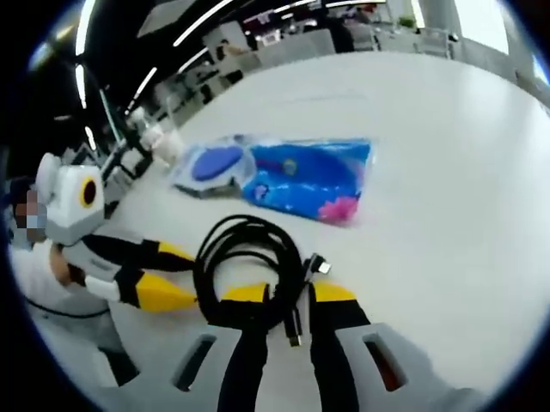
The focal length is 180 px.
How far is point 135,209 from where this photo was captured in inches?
13.98

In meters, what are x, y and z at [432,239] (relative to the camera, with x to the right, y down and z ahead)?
(0.117, 0.031, 0.107)

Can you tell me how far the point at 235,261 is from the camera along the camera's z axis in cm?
16.3

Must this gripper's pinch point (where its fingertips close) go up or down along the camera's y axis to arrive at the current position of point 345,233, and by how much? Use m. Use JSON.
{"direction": "up", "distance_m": 0.029}

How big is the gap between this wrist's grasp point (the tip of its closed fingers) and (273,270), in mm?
26

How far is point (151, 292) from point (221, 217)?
125 millimetres

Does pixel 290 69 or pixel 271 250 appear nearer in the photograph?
pixel 271 250

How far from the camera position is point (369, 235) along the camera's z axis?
13.3 centimetres

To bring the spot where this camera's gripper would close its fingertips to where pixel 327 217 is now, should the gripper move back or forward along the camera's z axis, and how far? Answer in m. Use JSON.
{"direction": "forward", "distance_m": 0.025}

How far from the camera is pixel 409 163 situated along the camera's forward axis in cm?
15.7

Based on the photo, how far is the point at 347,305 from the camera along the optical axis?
75 millimetres

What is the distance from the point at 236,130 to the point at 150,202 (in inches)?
9.92

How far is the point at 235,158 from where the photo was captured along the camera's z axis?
258 mm

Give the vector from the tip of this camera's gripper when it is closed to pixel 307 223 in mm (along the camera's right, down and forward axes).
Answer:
(9, -35, 34)

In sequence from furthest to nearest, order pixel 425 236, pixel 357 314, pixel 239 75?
pixel 239 75 → pixel 425 236 → pixel 357 314

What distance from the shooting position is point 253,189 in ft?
0.667

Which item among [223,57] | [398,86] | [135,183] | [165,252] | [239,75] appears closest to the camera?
[165,252]

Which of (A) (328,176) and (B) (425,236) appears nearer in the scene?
(B) (425,236)

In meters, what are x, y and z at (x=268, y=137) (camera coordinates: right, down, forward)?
(-0.026, -0.101, 0.280)

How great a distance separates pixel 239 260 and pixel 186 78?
15.457ft

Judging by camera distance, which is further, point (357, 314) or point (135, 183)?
point (135, 183)

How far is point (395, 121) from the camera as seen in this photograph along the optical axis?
0.203m

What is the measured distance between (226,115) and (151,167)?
1.035 ft

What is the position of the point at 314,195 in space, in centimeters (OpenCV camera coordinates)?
(2.9, -0.5, 17.1)

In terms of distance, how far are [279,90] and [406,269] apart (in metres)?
0.505

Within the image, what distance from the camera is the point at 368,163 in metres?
0.142

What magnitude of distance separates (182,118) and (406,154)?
4.674 metres
